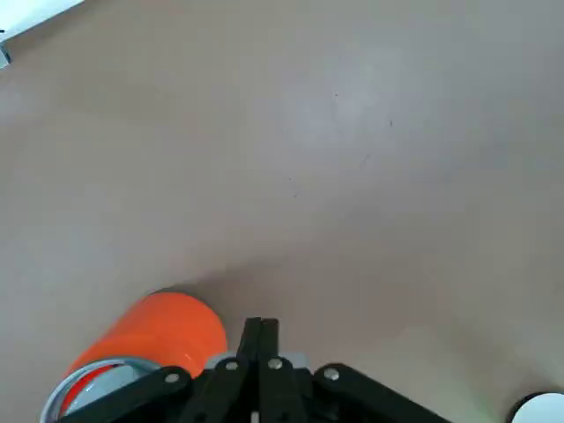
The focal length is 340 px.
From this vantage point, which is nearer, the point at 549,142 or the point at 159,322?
the point at 159,322

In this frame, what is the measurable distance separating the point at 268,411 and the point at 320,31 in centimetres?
56.2

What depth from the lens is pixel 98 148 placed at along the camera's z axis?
1.715 feet

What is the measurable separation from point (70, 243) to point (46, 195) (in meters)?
0.083

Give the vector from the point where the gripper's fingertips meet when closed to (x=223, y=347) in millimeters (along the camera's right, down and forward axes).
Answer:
(-83, 152, 366)

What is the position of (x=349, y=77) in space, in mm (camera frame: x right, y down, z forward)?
(105, -214, 538)

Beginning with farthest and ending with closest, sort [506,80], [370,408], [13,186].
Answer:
1. [506,80]
2. [13,186]
3. [370,408]

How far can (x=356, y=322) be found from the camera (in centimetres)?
57.3

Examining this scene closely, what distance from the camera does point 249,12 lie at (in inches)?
20.47

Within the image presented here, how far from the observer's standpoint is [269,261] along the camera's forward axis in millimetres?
554

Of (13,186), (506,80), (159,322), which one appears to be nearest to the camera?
(159,322)

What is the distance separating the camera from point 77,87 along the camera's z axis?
1.683ft

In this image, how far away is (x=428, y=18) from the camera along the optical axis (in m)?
0.538

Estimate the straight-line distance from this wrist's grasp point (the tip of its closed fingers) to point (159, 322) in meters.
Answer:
0.324

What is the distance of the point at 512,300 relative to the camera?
58.8 cm

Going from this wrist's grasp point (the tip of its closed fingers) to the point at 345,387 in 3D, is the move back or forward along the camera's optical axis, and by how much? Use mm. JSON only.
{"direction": "back", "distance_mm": 61}

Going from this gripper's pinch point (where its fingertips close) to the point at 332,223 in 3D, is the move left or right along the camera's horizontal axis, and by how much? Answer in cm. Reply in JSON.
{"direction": "right", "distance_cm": 8.9}

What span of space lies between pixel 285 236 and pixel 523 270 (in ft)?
1.374

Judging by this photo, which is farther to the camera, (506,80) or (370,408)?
(506,80)

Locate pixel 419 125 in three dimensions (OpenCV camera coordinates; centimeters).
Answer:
(22.0, -14.2, 55.1)

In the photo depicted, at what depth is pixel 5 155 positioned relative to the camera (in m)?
0.514

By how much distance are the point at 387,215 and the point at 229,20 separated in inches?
15.50

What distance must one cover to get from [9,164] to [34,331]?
0.264 metres

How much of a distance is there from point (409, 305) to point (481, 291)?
0.425 ft

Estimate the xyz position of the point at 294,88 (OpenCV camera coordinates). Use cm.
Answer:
(1.8, -19.5, 53.4)

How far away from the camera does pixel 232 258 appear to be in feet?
1.805

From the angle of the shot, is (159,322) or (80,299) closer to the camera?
(159,322)
